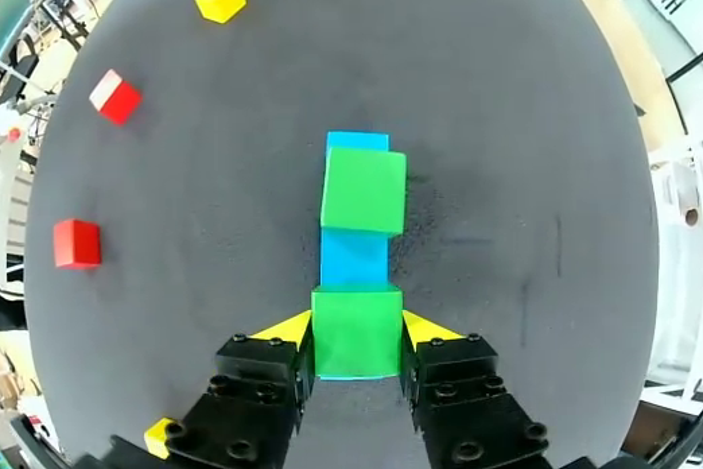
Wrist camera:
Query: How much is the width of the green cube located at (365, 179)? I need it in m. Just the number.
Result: 0.029
